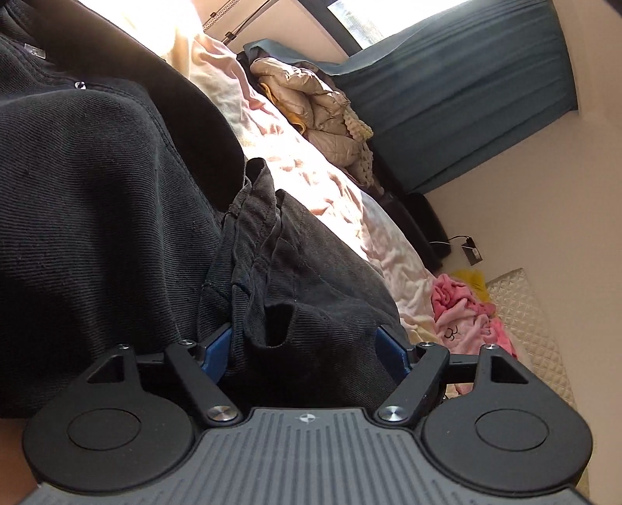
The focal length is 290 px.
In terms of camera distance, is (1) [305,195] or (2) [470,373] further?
(1) [305,195]

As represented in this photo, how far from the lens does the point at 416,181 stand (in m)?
2.045

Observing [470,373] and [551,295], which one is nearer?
[470,373]

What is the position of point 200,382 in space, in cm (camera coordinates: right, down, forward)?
(-3.0, 3.5, 7.4)

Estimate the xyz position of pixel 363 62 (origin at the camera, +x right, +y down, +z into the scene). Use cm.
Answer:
(29.9, -104.7, 127.3)

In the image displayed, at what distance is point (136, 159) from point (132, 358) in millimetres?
92

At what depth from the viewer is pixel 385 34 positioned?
132.5 centimetres

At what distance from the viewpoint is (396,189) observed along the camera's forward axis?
2.006 m

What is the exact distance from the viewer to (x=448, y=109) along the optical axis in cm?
155.7

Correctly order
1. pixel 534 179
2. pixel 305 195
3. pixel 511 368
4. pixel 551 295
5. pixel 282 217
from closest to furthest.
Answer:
pixel 511 368
pixel 282 217
pixel 305 195
pixel 551 295
pixel 534 179

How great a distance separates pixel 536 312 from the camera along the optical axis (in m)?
1.137

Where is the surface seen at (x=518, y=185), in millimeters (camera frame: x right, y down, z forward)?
(1447, -508, 1577)

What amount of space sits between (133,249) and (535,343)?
5.126 feet

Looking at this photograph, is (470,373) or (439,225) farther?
(439,225)

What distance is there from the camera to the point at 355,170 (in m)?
1.409

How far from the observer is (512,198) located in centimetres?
157.8

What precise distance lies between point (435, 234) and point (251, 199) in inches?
68.83

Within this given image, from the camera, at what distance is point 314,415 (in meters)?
0.060

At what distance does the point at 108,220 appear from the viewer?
0.105 metres

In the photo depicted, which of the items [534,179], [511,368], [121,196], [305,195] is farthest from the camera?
[534,179]

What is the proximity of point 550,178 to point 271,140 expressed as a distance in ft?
6.577

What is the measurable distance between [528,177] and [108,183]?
223.1 centimetres

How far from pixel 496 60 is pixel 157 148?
6.727 feet
